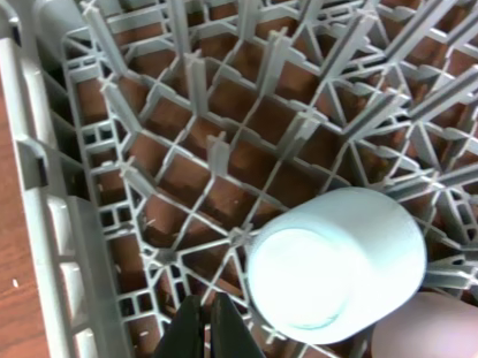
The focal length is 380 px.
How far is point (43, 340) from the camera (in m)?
0.283
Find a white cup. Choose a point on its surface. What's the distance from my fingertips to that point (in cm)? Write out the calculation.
Where the fingertips would meet: at (197, 325), depth ≈ 9.5 cm
White cup: at (338, 254), depth ≈ 15.6 cm
Ahead = object depth - fingertip depth = 15.6 - 9.5 = 6.1 cm
Right of the fingertips ≈ 5.9 cm
Down from the fingertips ≈ -0.7 cm
Straight-line distance = √(ahead² + right² + down²) = √(6.1² + 5.9² + (-0.7)²) = 8.5 cm
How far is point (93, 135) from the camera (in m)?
0.303
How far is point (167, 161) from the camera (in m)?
0.283
